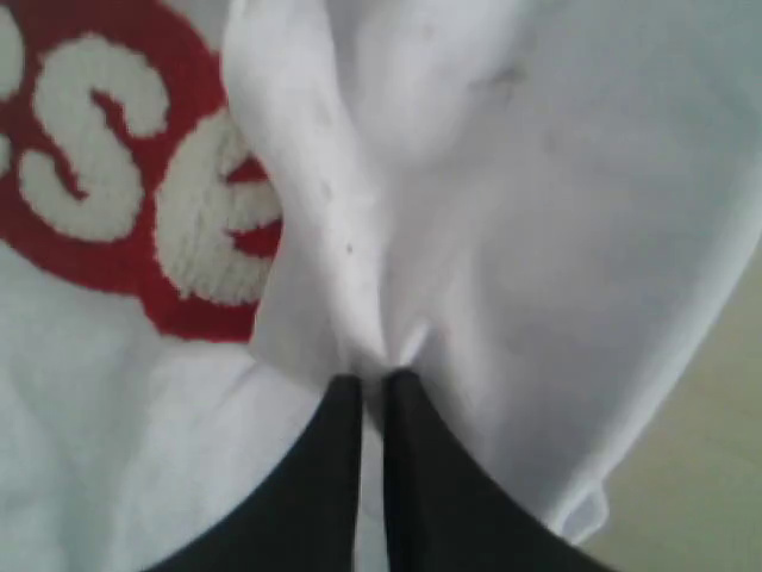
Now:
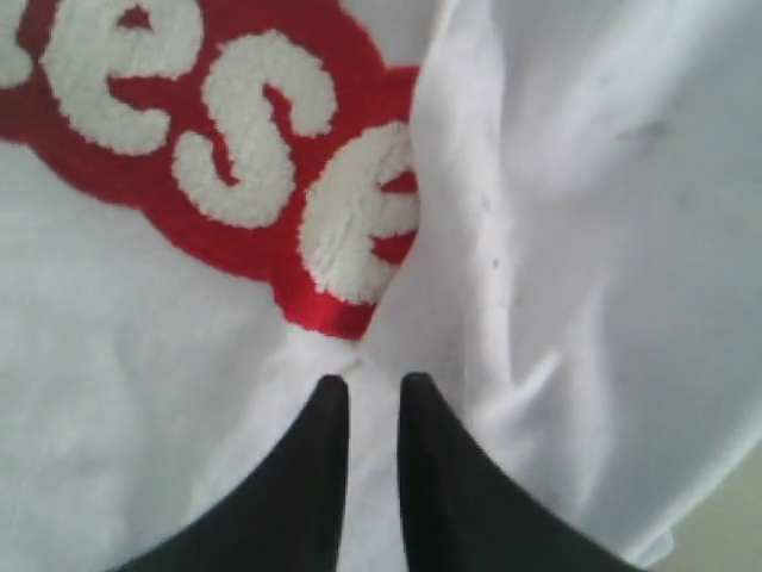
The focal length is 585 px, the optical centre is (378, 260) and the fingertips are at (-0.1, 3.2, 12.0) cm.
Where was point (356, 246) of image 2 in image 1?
[213, 244]
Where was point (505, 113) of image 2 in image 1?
[342, 81]
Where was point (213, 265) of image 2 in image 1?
[81, 284]
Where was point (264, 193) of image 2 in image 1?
[114, 203]
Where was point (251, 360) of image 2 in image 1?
[137, 378]
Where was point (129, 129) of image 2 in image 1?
out of view
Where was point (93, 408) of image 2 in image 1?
[4, 445]
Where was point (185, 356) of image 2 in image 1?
[75, 383]
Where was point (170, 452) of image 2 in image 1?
[83, 480]
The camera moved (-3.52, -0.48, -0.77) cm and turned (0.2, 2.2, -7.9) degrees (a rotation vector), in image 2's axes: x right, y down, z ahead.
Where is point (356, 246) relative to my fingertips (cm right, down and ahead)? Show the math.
Match in image 1: (213, 244)
Lens distortion: small
Corrected for the turn = (213, 244) rotated by (-0.2, -2.2, 7.9) degrees = (192, 222)
Disparity in x = 192 − 356 = -164 px
Pixels from centre = 192 − 378 = -186 px
Depth = (focal length × move right − pixels from centre × move ahead) ÷ disparity = (585 × (-3.52) − (-186) × (-0.77)) ÷ (-164) = (-2059.2 − 143.22) ÷ (-164) = -2202.42 ÷ (-164) = 13.4 cm
Right of the camera = (x − centre x) × depth ÷ focal length = (356 − 378) × 13.4 ÷ 585 = -0.5 cm
Down from the camera = (y − centre y) × depth ÷ focal length = (246 − 260) × 13.4 ÷ 585 = -0.3 cm
From the fingertips = (right, down, depth) − fingertips = (-0.5, -0.3, 13.4) − (-0.1, 3.2, 12.0) = (-0.4, -3.5, 1.4) cm
If I closed now, would that point be between the fingertips? no
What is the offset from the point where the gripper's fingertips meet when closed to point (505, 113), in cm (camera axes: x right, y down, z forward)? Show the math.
Match in image 1: (342, 81)
Lens distortion: small
Corrected for the turn = (342, 81) rotated by (-0.2, -2.2, 7.9) degrees = (344, 78)
Disparity in x = 344 − 505 = -161 px
Pixels from centre = 344 − 378 = -34 px
Depth = (focal length × move right − pixels from centre × move ahead) ÷ disparity = (585 × (-3.52) − (-34) × (-0.77)) ÷ (-161) = (-2059.2 − 26.18) ÷ (-161) = -2085.38 ÷ (-161) = 13.0 cm
Right of the camera = (x − centre x) × depth ÷ focal length = (505 − 378) × 13.0 ÷ 585 = 2.8 cm
Down from the camera = (y − centre y) × depth ÷ focal length = (113 − 260) × 13.0 ÷ 585 = -3.3 cm
From the fingertips = (right, down, depth) − fingertips = (2.8, -3.3, 13.0) − (-0.1, 3.2, 12.0) = (2.9, -6.5, 1.0) cm
If I closed now, would that point be between the fingertips? no
